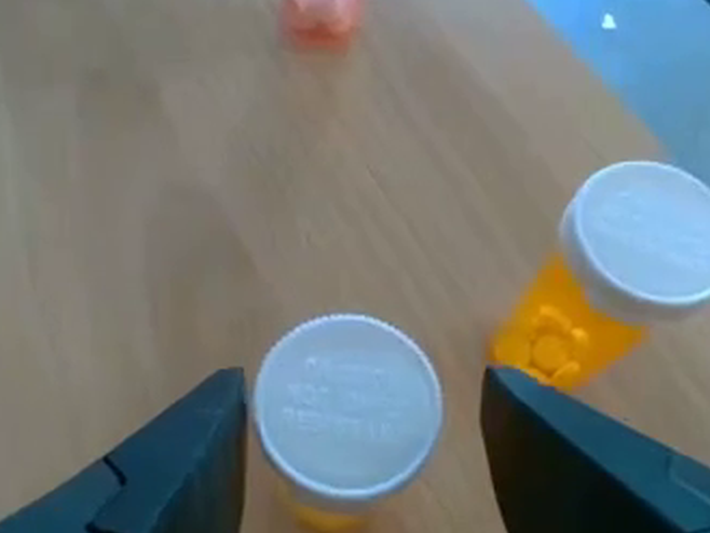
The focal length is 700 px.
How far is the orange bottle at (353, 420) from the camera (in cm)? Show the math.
Real size ≈ 2.6 cm
Endpoints: (302, 324), (393, 494)
Apparent size = √((393 − 302)² + (494 − 324)²) = 193 px
Depth = focal length × real size ÷ apparent size = 700 × 2.6 ÷ 193 = 9.4 cm
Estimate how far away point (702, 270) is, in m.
0.10
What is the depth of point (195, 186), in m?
0.18
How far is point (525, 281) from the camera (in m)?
0.17
